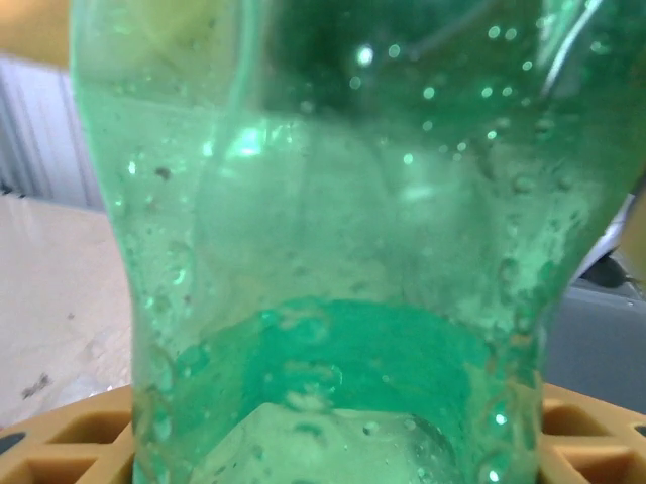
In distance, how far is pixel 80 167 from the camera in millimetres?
714

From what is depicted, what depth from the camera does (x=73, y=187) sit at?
74.2 centimetres

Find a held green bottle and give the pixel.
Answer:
(334,253)

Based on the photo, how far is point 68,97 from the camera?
0.634 meters

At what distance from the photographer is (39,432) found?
0.064 meters

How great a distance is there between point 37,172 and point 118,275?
1.052 ft

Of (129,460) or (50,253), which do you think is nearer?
(129,460)

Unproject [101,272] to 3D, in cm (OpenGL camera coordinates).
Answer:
(-32.6, -5.0, -58.6)

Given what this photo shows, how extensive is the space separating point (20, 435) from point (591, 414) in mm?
94

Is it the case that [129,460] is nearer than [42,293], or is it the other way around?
[129,460]

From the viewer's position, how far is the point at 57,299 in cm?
53.6

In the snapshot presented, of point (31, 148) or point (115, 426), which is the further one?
point (31, 148)

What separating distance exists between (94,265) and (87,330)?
123mm

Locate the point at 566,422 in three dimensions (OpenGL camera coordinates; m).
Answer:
(0.042, -0.031, -0.065)

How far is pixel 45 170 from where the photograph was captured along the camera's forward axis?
724mm

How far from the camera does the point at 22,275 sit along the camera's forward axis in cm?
55.7

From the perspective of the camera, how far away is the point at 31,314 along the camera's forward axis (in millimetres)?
512

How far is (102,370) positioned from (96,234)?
26.5 cm
